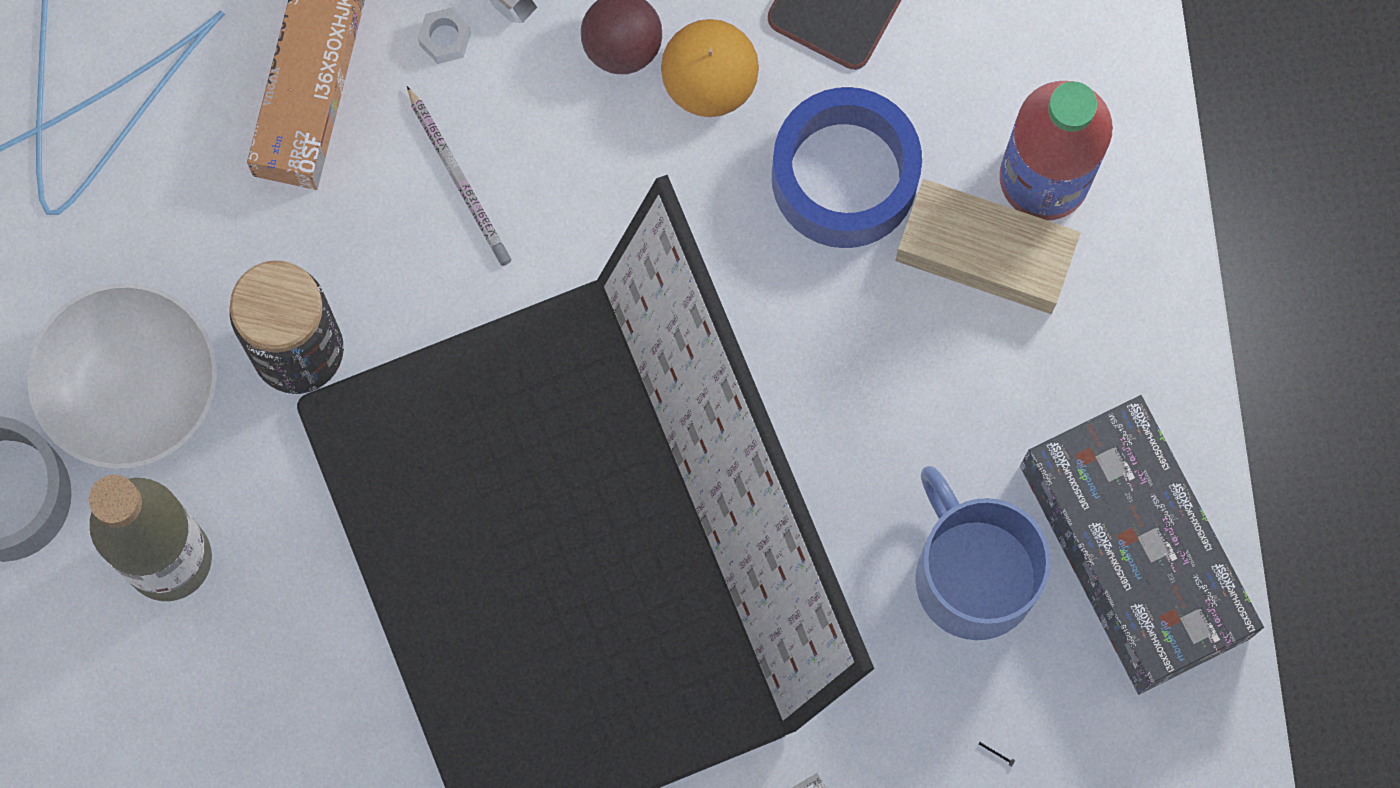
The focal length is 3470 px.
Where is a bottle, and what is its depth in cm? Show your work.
Pixel: (148, 537)
Endpoints: (114, 568), (179, 503)
Size in pixels = sqrt((179 - 114)**2 + (568 - 503)**2) = 92 px
True size ~ 5.8 cm
Depth = focal length * true size / size in pixels = 3470 * 5.8 / 92 = 218.8 cm
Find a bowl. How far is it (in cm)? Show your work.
Pixel: (121, 375)
Endpoints: (27, 375), (215, 375)
Size in pixels = 215 - 27 = 188 px
True size ~ 12.6 cm
Depth = focal length * true size / size in pixels = 3470 * 12.6 / 188 = 232.6 cm
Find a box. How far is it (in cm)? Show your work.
Pixel: (1140, 544)
Endpoints: (1079, 425), (1202, 662)
Size in pixels = sqrt((1202 - 1079)**2 + (662 - 425)**2) = 267 px
True size ~ 17.6 cm
Depth = focal length * true size / size in pixels = 3470 * 17.6 / 267 = 228.7 cm
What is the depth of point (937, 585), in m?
2.343
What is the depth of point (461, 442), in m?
2.352
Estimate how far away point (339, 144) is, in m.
2.407
